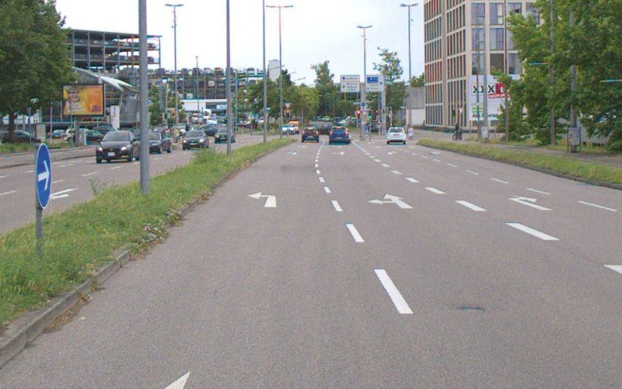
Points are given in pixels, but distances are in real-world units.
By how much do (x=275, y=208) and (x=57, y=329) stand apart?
13558 millimetres

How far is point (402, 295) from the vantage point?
34.0ft

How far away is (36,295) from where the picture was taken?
8.89 metres

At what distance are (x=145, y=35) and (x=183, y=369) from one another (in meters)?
15.8

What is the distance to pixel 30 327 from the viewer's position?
786 centimetres

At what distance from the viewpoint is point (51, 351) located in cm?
756

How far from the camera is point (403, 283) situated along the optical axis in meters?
11.2

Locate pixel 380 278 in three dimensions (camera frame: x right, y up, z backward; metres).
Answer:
(0.72, -0.83, -11.41)

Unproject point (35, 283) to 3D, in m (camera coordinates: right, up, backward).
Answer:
(-2.22, -0.67, -8.99)

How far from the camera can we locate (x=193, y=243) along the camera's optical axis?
48.4 ft

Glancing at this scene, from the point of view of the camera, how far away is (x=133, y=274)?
11.5m

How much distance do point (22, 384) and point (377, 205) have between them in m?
16.5

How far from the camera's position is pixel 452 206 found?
22473mm

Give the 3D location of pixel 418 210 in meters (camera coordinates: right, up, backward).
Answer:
(2.10, -0.29, -21.53)

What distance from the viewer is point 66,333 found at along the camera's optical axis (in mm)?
8332

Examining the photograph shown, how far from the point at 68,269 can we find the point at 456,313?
3.44 meters

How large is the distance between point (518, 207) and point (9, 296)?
1529 centimetres
